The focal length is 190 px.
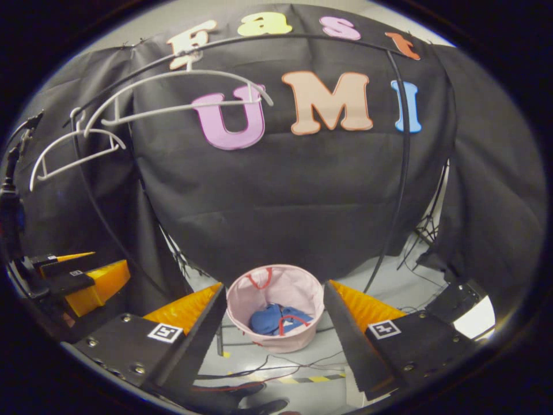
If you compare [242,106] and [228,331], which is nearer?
[242,106]

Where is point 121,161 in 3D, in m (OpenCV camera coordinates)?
(-0.665, -0.231, 0.564)

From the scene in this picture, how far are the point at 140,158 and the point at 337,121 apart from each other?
2.862ft

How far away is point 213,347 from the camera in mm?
695

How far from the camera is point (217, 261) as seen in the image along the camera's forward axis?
3.249 feet

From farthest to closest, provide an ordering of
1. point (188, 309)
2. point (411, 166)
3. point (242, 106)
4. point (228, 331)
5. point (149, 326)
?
point (228, 331)
point (411, 166)
point (242, 106)
point (188, 309)
point (149, 326)

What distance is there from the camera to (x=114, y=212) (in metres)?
0.584

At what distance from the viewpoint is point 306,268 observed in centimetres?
107.4

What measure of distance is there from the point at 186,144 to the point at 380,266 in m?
1.557

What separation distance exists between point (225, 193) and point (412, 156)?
2.986 feet

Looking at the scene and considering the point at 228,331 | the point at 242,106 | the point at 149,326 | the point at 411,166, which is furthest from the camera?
the point at 228,331

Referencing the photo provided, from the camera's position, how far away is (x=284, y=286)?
0.859 meters

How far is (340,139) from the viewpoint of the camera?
67.0 centimetres

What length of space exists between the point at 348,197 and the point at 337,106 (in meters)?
0.460

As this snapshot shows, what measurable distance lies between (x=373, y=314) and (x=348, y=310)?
0.055 feet

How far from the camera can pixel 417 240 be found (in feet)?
3.957

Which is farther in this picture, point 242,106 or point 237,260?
point 237,260

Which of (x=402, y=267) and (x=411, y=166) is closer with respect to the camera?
(x=411, y=166)

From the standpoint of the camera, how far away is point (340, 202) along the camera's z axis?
0.827 metres

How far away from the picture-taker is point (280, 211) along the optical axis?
84.7cm

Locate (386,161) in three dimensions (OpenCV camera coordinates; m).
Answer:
(0.499, -0.241, 0.706)

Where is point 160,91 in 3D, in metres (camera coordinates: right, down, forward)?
(-0.510, -0.593, 0.537)

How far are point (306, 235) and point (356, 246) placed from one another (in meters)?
0.349
